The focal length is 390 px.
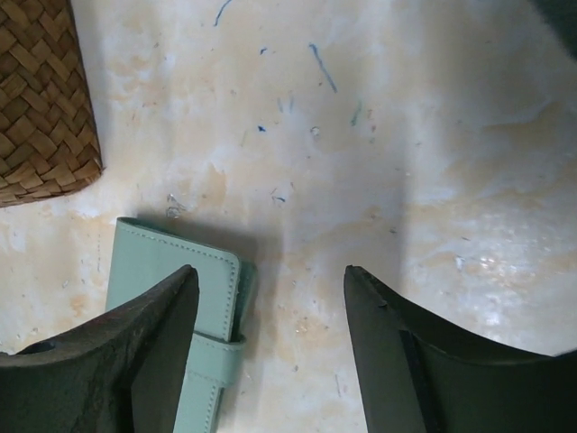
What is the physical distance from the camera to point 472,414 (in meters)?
0.056

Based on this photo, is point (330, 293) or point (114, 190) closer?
point (330, 293)

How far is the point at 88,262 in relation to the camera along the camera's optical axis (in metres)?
0.219

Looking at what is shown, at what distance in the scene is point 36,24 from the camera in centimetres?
17.6

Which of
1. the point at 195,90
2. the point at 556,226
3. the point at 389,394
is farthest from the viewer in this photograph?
the point at 195,90

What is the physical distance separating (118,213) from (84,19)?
0.337ft

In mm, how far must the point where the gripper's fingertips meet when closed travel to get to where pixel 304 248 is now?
40

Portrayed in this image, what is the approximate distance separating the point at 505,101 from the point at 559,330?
0.097m

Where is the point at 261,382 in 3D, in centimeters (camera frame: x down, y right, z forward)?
(8.5, -1.4, 20.0)

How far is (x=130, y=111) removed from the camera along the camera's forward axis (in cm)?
20.1

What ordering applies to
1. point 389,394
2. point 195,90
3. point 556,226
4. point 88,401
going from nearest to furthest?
point 88,401, point 389,394, point 556,226, point 195,90

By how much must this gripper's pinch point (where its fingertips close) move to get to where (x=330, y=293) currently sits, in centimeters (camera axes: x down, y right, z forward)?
(1.5, 2.6, 3.6)

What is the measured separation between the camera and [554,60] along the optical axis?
15.1 cm

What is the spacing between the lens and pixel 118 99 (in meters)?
0.202

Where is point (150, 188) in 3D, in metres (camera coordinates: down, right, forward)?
(-0.015, -0.073, 0.203)

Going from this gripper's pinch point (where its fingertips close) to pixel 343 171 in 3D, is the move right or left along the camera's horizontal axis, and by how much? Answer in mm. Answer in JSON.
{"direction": "right", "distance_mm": 30}

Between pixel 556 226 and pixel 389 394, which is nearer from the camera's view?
pixel 389 394

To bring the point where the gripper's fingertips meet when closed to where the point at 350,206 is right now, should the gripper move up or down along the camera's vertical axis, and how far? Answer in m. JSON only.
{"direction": "up", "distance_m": 0.026}

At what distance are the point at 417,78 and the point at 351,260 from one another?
8.4 cm

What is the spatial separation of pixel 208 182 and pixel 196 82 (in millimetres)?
49

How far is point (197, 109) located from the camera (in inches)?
7.52

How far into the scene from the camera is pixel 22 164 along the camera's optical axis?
163 millimetres

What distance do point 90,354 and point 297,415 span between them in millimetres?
157

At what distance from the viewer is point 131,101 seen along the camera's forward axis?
200 mm

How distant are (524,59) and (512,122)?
0.079 ft

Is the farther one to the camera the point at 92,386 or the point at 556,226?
the point at 556,226

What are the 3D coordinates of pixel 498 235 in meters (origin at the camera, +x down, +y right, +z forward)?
(0.008, 0.088, 0.163)
